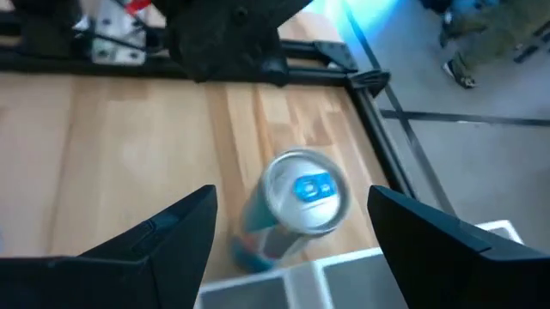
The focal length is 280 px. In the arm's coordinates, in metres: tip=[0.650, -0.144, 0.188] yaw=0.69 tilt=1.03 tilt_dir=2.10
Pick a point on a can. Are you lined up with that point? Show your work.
Can: at (296, 206)
Spot straight below the gripper: (241, 280)
Offset right in the image ~ 0.012 m
Offset up in the image ~ 0.018 m
Image right, in the arm's axes = (cos(yaw), sin(yaw)) = (cos(0.69), sin(0.69)) = (0.771, 0.637)
Image up, in the arm's axes = (-sin(yaw), cos(yaw)) = (-0.637, 0.771)
Move = offset right * image right + offset up * image up = 0.012 * (0.771, 0.637) + 0.018 * (-0.637, 0.771) = (-0.002, 0.022) m
Target = tip + move = (0.650, -0.144) + (-0.002, 0.022) = (0.648, -0.122) m
Length of the move = sqrt((-0.002)**2 + 0.022**2) = 0.022 m
Lined up (within 0.02 m)? 0.022 >= 0.02, so no
